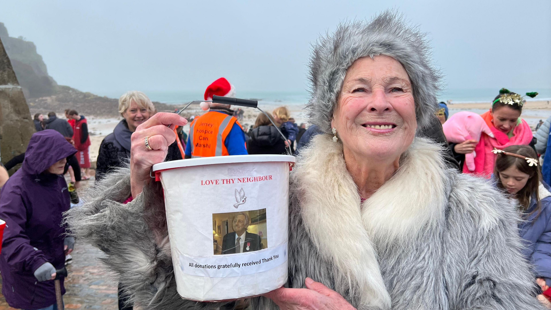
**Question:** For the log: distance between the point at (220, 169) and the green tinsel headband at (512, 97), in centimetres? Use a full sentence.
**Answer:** In the real scene, the point at (220, 169) and the green tinsel headband at (512, 97) are separated by 161.6 cm, point to point.

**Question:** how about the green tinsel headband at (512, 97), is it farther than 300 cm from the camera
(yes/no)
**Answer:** No

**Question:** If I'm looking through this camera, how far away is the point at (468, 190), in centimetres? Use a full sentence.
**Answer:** Measured from the camera, the point at (468, 190) is 78.0 cm away.

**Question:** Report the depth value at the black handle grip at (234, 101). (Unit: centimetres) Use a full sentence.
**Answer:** The black handle grip at (234, 101) sits 74.2 cm from the camera.

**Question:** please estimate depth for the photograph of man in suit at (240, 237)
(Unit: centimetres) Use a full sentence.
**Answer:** The distance between the lens and the photograph of man in suit at (240, 237) is 64.1 cm.

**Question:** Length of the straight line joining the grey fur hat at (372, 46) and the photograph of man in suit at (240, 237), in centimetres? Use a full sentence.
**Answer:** The segment joining the grey fur hat at (372, 46) and the photograph of man in suit at (240, 237) has a length of 43.6 cm.

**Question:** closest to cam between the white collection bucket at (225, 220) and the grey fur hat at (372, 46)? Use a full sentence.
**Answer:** From the camera's viewpoint, the closer of the white collection bucket at (225, 220) and the grey fur hat at (372, 46) is the white collection bucket.

